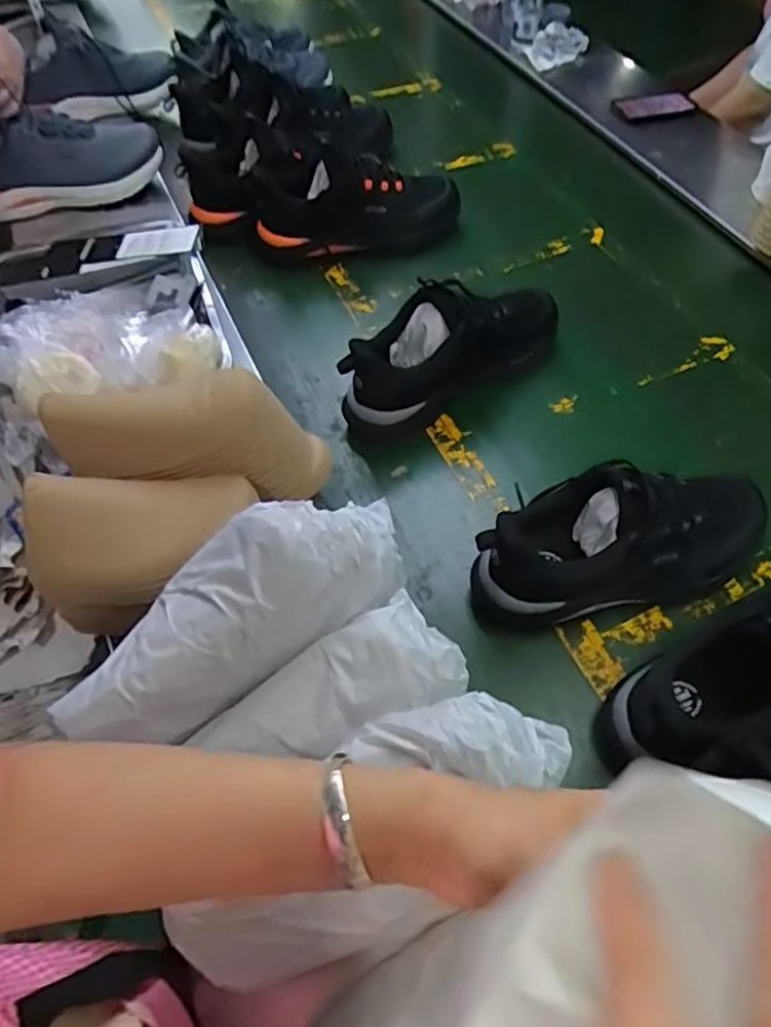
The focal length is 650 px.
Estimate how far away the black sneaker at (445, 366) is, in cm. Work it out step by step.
Edges: (341, 409), (550, 295)
Physical size across the line of sight ≈ 29.2 cm
Size in the image = sqrt((550 - 341)^2 + (409 - 295)^2) = 238 px
Distance = focal length * physical size / size in the image = 650 * 29.2 / 238 = 79.7 cm
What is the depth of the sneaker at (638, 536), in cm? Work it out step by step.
Edges: (470, 568), (768, 516)
Physical size across the line of sight ≈ 30.1 cm
Size in the image = sqrt((768 - 470)^2 + (568 - 516)^2) = 303 px
Distance = focal length * physical size / size in the image = 650 * 30.1 / 303 = 64.6 cm
